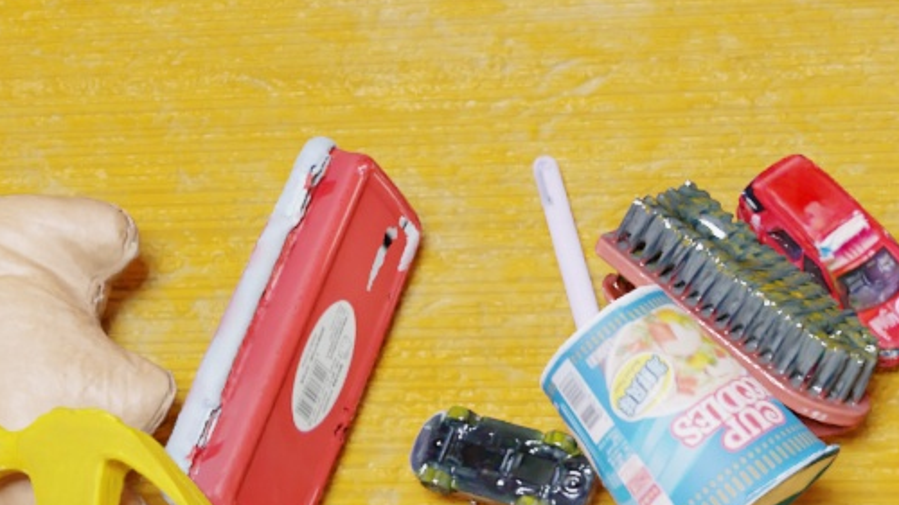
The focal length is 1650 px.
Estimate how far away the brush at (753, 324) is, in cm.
77.3
